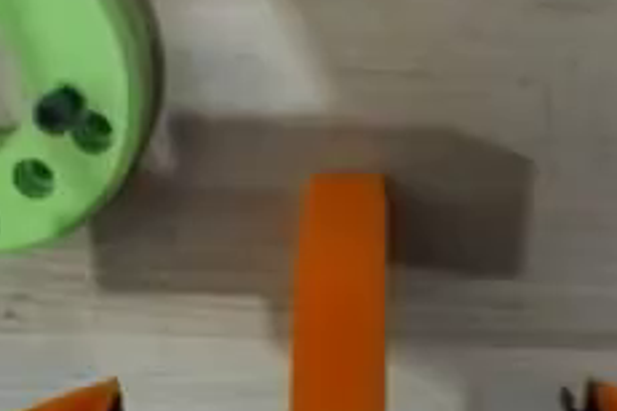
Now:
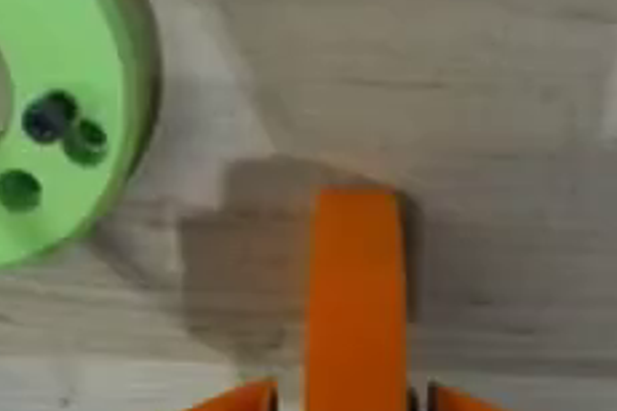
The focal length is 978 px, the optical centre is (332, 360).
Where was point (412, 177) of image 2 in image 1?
[398, 160]
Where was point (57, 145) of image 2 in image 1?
[67, 136]
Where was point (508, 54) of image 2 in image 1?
[488, 44]
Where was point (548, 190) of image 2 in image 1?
[530, 171]
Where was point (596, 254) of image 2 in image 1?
[578, 232]
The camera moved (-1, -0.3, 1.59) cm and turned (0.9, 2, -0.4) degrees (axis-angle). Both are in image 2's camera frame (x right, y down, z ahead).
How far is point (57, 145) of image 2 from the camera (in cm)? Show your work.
Same point in image 1: (67, 136)
Lens distortion: small
Corrected for the turn = (67, 136) rotated by (-0.9, -2, 0.4) degrees = (33, 148)
Parallax in x = 33 - 57 = -24 px
Pixels from centre = 33 - 332 = -299 px
Depth = (focal length * move right - pixels from centre * move ahead) / parallax = (978 * (-1) - (-299) * 1.59) / (-24) = (-978 - (-475.41)) / (-24) = -502.59 / (-24) = 20.9 cm
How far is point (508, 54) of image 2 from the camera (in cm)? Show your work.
Same point in image 1: (488, 44)
Lens distortion: small
Corrected for the turn = (488, 44) rotated by (-0.9, -2, 0.4) degrees = (455, 63)
Parallax in x = 455 - 508 = -53 px
Pixels from centre = 455 - 332 = 123 px
Depth = (focal length * move right - pixels from centre * move ahead) / parallax = (978 * (-1) - 123 * 1.59) / (-53) = (-978 - 195.57) / (-53) = -1173.57 / (-53) = 22.1 cm
